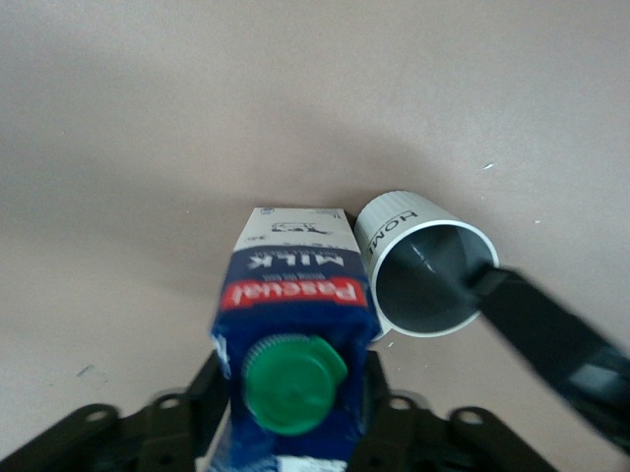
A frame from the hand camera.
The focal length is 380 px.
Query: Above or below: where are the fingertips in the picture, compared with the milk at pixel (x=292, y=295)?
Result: below
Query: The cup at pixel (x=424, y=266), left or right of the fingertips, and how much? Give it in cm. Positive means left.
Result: -8.7
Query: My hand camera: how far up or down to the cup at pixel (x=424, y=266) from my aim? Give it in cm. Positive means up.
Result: 3.3
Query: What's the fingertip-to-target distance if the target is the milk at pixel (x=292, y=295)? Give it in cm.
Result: 4.4
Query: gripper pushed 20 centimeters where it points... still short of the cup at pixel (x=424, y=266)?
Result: no
